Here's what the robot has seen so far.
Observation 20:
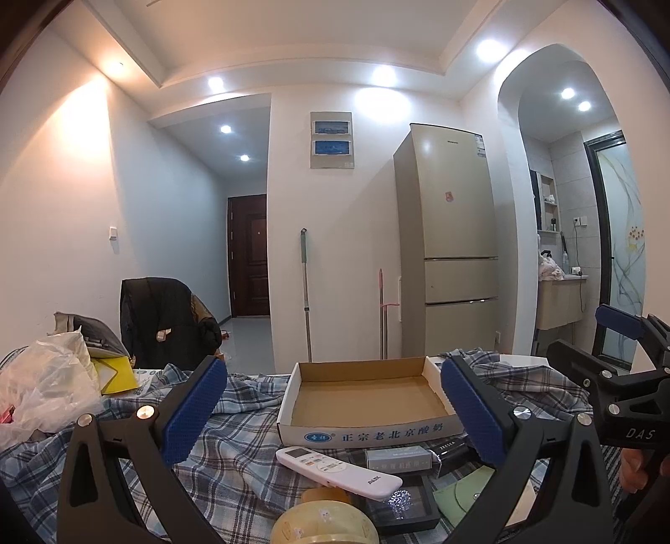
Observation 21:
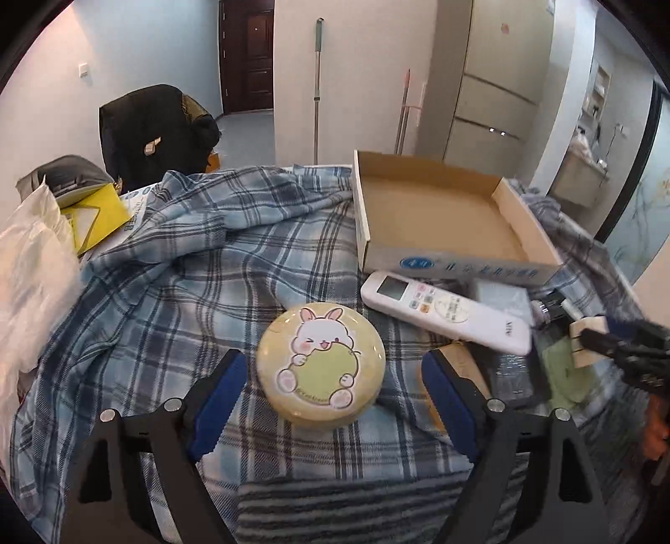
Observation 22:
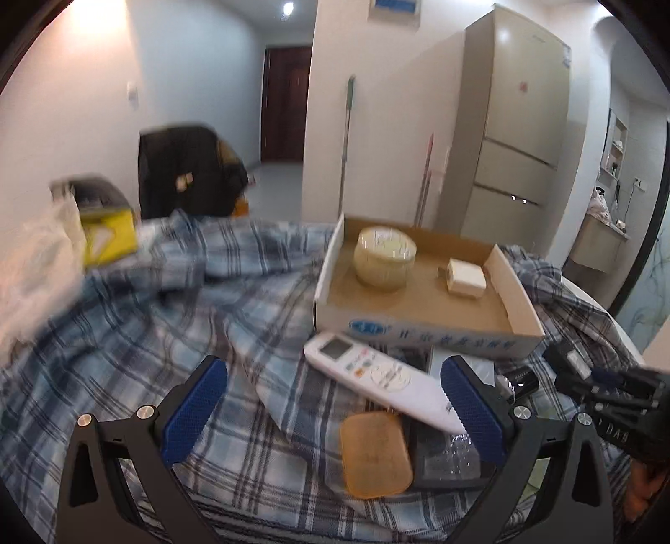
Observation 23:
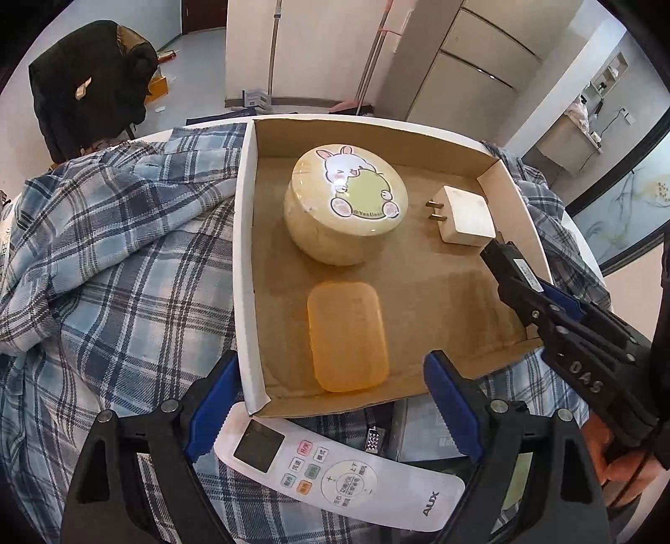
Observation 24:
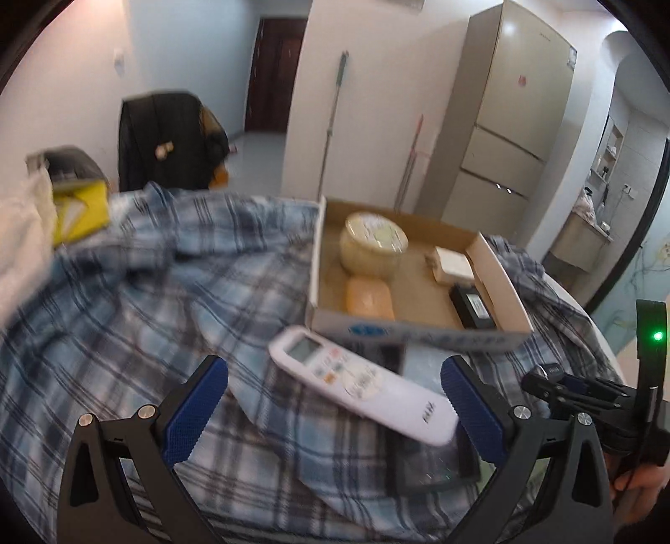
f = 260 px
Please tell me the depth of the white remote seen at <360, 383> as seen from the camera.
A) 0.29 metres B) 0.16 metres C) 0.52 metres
B
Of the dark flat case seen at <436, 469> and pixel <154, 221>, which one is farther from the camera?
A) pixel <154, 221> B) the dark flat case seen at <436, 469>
A
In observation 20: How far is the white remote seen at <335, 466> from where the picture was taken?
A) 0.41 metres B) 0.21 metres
B
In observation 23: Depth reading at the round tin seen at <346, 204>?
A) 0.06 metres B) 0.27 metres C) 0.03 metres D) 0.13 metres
D
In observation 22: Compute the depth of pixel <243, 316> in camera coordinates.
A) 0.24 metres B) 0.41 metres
A
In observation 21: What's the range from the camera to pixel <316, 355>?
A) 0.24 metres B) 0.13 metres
B
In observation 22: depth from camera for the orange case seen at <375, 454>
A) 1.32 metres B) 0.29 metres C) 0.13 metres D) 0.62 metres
C
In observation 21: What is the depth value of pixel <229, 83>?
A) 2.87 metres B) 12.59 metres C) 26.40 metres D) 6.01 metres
A
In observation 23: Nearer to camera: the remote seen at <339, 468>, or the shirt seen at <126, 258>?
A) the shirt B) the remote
B
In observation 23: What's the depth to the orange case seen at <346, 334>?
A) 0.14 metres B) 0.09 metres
A
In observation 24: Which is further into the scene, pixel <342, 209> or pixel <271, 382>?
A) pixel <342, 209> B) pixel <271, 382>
A
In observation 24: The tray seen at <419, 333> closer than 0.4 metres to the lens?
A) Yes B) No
A
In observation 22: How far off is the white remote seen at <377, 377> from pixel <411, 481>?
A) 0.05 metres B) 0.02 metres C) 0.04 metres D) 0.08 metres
D
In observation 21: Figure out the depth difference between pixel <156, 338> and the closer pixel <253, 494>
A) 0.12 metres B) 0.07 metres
B
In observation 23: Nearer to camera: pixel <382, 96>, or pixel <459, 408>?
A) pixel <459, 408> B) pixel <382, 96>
A
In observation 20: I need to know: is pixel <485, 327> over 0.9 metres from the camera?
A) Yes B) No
A
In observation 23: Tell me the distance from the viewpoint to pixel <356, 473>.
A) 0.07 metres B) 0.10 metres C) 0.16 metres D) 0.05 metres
B
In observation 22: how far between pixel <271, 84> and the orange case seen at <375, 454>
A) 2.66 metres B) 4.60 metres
B
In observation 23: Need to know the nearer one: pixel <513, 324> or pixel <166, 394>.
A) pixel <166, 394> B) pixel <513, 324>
A
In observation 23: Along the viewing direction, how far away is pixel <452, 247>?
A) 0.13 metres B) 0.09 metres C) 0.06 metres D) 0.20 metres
D
